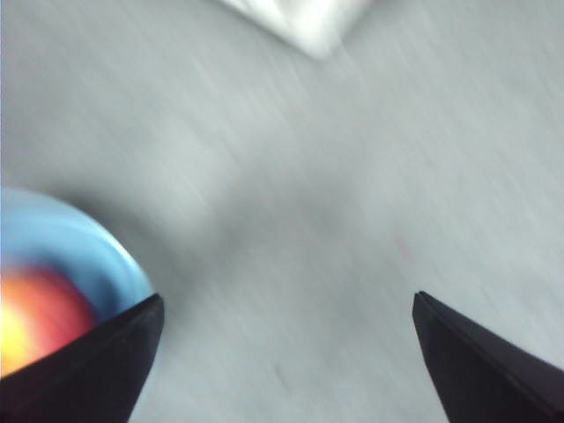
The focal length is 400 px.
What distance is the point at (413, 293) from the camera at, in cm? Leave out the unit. 30.3
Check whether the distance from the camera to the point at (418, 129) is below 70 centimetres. Yes
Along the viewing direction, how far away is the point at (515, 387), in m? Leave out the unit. 0.075
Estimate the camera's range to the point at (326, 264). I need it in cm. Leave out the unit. 28.3
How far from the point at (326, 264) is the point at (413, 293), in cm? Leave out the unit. 7.5
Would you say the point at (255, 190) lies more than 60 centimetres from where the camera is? No
